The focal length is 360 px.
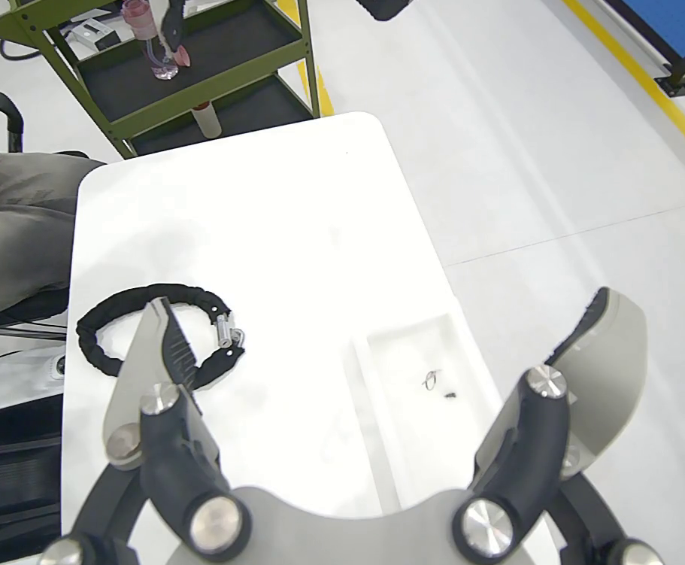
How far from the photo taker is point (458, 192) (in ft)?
4.546

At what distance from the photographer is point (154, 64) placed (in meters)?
1.081

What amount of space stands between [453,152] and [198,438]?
1.580 m

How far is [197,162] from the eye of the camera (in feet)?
2.270

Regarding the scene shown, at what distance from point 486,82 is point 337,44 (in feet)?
2.533

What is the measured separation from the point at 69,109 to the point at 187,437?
224.1 cm

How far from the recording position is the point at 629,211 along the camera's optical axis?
1.312 metres

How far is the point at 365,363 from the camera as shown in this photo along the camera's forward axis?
522 millimetres

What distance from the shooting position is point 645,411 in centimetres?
102.7

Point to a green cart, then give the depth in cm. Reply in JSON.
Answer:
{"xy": [228, 85], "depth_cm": 104.4}

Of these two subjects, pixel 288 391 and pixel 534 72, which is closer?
pixel 288 391

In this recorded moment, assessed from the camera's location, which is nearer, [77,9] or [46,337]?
[77,9]

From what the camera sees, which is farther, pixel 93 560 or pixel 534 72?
pixel 534 72

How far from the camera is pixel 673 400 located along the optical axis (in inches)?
40.59

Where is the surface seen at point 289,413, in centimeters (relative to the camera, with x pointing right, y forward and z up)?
(-7.5, 50.1, -17.7)

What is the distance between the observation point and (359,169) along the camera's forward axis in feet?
2.172

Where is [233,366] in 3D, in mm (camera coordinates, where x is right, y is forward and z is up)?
(-158, 530, -119)

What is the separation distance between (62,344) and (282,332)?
73.4cm
